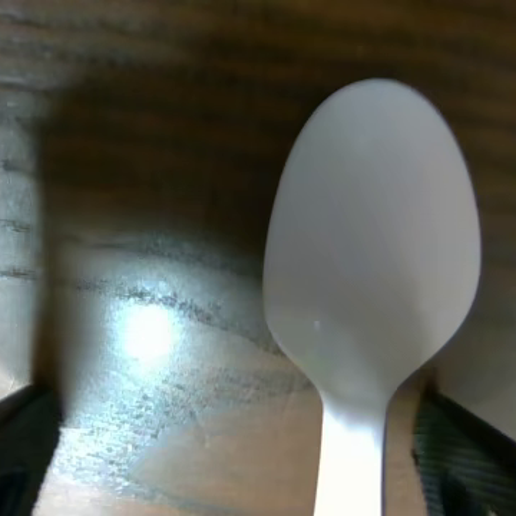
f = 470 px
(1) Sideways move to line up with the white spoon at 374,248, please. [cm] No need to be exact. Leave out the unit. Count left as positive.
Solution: -2
